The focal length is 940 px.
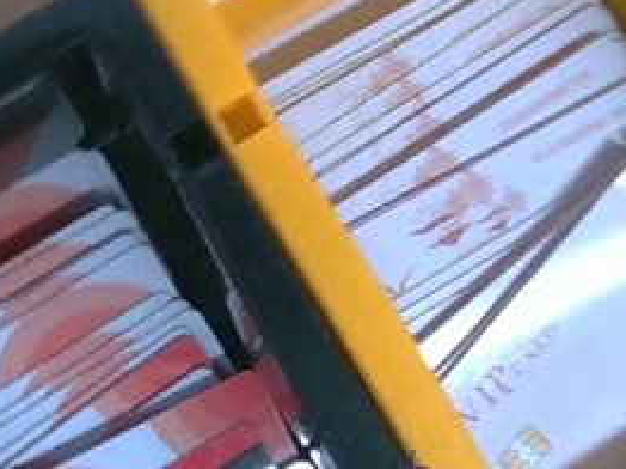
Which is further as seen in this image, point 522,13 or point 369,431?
point 522,13

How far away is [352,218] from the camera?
21.8 centimetres

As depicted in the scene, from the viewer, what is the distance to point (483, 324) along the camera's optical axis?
0.222 metres

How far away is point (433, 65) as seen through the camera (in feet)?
0.735

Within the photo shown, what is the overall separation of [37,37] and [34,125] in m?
0.041

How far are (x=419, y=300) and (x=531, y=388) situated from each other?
3.3 centimetres

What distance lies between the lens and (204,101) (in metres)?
0.160

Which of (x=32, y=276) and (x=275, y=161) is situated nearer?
(x=275, y=161)

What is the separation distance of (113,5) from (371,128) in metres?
0.078

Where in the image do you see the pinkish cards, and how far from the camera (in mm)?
(517, 206), 223 mm

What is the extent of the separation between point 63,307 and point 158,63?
0.080 metres

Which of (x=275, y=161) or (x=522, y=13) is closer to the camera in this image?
(x=275, y=161)

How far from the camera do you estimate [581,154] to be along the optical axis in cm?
22.6

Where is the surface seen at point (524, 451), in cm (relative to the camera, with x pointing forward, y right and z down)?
(22.5, 4.8, 5.0)

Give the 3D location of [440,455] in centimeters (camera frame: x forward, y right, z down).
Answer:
(16.0, 2.1, 3.6)

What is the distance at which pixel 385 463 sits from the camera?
0.158m

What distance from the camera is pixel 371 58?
223mm

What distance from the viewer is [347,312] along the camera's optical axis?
160 millimetres
